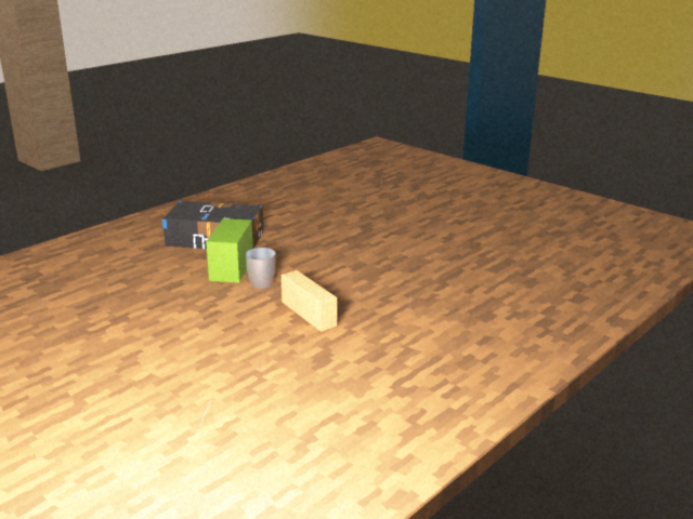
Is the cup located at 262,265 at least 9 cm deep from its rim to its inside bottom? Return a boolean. False
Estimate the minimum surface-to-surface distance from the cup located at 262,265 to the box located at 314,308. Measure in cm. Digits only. 5
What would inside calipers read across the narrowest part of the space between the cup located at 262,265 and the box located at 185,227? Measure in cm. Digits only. 10
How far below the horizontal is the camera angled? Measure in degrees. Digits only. 25
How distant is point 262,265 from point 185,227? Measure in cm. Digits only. 22
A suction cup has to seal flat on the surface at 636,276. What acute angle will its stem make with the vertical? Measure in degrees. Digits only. 0
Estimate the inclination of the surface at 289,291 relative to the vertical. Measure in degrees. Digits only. 0
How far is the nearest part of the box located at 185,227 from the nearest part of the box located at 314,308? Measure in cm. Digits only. 19
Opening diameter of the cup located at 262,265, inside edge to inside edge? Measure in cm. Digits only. 4
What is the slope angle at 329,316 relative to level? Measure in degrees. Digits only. 90
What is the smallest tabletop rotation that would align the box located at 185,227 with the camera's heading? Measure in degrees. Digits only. 82
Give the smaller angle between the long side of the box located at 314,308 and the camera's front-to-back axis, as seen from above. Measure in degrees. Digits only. 36
